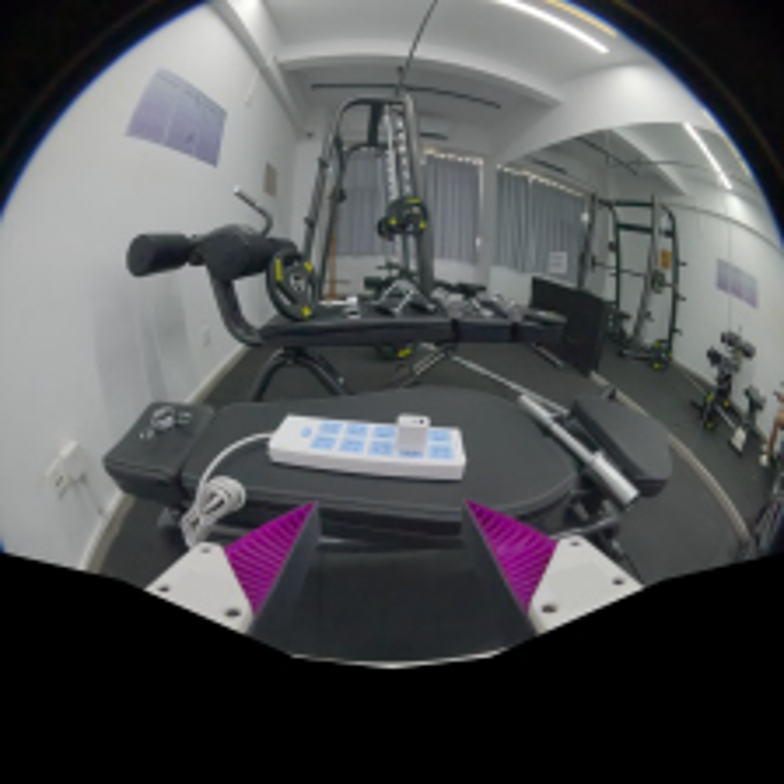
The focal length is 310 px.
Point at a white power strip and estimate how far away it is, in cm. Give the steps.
Position in the image: (306, 442)
Opposite edges: (271, 448), (460, 448)
Size in the image = 460 − 271 = 189 px
True size ≈ 29.0 cm
Distance from the camera = focal length × true size / size in the image = 310 × 29.0 / 189 = 47.6 cm
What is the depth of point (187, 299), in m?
1.33
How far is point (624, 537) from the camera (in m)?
0.81
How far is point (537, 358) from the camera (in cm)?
257.6
